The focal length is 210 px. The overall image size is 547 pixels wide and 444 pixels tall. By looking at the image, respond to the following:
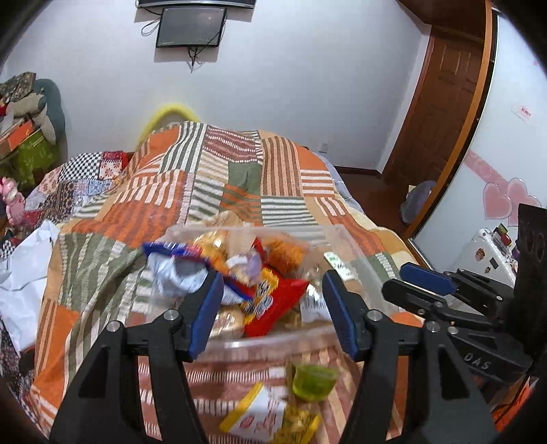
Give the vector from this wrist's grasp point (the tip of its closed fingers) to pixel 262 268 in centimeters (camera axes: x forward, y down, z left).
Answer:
(8.7, 1.6, 1.2)

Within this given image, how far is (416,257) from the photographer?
1.198m

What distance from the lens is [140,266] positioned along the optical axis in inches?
9.69

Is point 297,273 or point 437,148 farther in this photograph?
point 437,148

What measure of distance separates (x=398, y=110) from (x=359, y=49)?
832mm

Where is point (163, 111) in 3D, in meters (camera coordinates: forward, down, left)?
(1.114, -0.721, 0.727)

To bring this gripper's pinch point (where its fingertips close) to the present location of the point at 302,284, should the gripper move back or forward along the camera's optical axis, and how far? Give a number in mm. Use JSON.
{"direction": "forward", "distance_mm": 69}

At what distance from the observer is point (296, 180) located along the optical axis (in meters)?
0.620

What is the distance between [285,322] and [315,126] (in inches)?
66.47

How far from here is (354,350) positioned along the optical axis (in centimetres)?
6.1

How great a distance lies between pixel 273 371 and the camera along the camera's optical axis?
187 millimetres

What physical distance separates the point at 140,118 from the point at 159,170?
103.3 centimetres

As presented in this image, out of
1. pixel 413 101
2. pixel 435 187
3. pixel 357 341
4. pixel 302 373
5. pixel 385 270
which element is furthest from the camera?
pixel 413 101

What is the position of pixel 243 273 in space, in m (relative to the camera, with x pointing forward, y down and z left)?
(0.193, 0.050, 0.029)

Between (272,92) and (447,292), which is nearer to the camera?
(447,292)

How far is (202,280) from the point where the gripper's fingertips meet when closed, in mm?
70

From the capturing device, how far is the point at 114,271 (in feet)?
0.681

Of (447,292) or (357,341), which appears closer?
(357,341)

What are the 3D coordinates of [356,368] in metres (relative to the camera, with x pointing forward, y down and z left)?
(0.196, 0.180, -0.100)

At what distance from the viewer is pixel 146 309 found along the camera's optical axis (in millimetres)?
211

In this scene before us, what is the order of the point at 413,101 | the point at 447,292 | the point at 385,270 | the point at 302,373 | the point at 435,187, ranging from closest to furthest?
the point at 447,292 < the point at 302,373 < the point at 385,270 < the point at 435,187 < the point at 413,101

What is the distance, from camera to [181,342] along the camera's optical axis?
6.1 cm

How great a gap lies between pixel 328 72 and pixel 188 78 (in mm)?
1014

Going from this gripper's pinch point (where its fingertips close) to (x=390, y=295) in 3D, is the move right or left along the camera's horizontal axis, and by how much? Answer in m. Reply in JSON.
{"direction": "right", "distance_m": 0.087}

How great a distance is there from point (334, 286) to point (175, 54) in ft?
4.793

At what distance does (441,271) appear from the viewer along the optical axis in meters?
1.017

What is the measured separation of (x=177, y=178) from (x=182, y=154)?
0.091 metres
